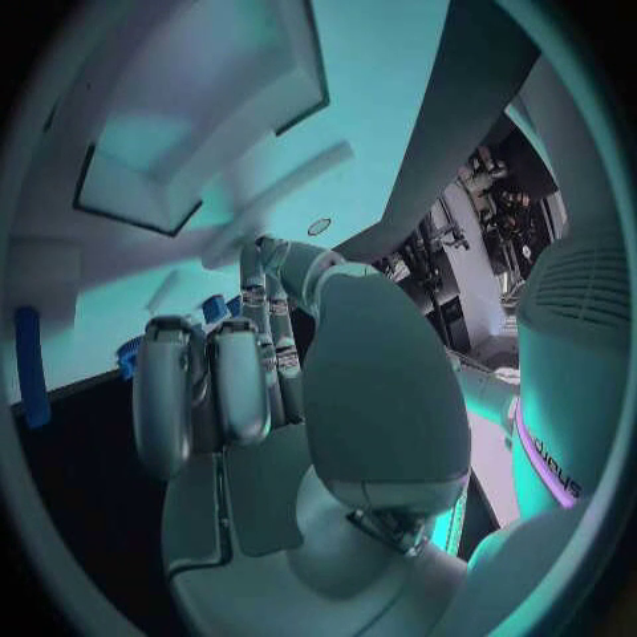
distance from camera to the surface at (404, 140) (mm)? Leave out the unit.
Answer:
87
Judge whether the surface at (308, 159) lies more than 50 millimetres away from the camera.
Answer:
yes
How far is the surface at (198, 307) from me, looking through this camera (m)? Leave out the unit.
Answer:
0.157
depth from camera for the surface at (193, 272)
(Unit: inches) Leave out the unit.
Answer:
4.3
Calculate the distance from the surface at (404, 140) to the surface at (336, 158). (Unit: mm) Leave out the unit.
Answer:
54
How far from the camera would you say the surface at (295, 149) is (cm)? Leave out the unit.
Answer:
6.9
